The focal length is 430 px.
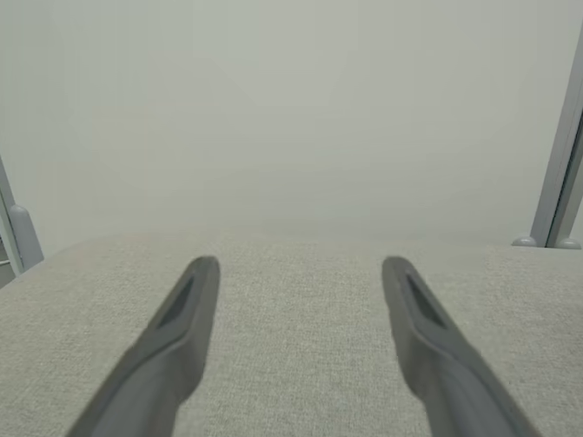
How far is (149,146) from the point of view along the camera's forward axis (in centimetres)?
79.0

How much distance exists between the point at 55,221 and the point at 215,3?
56.6 centimetres

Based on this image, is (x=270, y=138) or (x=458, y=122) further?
(x=270, y=138)

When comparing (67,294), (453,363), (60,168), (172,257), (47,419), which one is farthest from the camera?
(60,168)

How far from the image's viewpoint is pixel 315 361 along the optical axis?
0.277 meters

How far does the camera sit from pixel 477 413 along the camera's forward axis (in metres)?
0.063

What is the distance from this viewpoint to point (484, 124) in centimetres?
64.9

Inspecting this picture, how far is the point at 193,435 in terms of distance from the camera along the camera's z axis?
0.755 feet

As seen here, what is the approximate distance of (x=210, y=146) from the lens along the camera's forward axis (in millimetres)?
763

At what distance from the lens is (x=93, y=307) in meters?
0.354

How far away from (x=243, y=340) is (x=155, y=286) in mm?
120

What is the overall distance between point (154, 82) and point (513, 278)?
0.631m

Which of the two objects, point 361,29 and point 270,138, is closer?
point 361,29

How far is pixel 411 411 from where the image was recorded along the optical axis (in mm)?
235

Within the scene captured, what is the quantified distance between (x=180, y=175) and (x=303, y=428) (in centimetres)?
63.9

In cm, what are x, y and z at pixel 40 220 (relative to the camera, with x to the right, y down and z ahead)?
(-53.1, 0.4, 92.9)

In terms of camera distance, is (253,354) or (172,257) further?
(172,257)

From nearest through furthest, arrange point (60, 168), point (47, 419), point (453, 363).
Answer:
point (453, 363), point (47, 419), point (60, 168)

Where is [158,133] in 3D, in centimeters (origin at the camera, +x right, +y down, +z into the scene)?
(-23.3, -15.1, 77.5)

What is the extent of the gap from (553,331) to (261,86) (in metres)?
0.555

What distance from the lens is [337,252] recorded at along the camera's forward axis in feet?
1.419

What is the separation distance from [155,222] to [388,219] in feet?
1.468

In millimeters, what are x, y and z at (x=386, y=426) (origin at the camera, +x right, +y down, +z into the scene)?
(52, 115, 227)
